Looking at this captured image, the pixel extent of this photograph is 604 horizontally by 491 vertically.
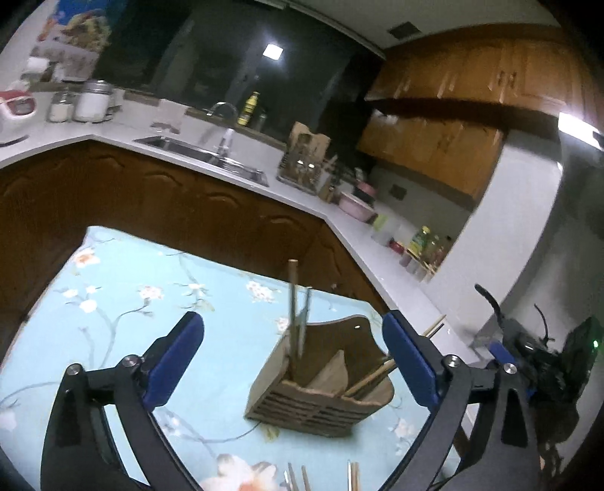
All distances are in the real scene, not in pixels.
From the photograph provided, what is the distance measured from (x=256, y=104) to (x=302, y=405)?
68.85 inches

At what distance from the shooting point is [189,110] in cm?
130.7

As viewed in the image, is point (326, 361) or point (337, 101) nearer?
point (326, 361)

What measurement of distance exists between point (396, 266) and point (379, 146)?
904 millimetres

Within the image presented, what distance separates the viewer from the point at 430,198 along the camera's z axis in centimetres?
126.7

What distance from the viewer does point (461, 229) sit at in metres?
1.003

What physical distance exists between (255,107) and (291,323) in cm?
166.8

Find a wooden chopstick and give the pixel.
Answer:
(293, 280)

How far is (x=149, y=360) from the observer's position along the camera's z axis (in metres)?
0.067

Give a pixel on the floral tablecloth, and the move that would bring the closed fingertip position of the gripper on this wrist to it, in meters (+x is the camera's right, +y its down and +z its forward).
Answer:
[125,302], offset (-0.270, 0.054, 0.172)

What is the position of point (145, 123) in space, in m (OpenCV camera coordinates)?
(-1.041, -0.890, 1.254)

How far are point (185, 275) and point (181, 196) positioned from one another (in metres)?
0.798

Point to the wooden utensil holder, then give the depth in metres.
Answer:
(321,393), 0.209 metres

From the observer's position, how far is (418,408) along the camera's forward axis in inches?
14.30

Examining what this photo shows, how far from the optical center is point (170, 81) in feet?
4.160

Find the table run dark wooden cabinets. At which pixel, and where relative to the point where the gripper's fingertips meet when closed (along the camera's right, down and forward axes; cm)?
(189, 212), offset (-52.9, -22.2, 99.5)

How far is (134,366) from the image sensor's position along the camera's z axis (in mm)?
61

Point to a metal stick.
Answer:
[305,321]

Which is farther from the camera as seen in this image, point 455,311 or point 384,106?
point 384,106

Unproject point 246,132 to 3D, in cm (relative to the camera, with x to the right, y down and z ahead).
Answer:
(-30.6, -80.2, 145.3)

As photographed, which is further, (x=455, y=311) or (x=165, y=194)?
(x=165, y=194)

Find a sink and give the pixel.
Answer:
(204, 157)

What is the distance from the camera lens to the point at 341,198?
1668mm
